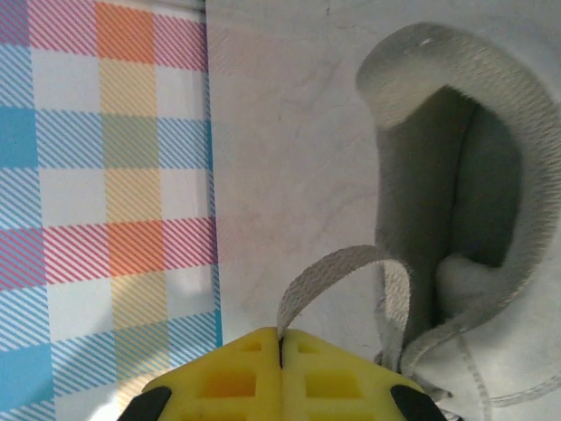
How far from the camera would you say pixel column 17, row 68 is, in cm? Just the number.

50.0

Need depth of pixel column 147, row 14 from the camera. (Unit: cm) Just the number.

58.9

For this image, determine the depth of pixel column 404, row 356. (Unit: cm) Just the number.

11.2

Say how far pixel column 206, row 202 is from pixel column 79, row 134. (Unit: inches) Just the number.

9.0

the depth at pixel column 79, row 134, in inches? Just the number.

21.3

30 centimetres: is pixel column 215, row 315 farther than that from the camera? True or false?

True

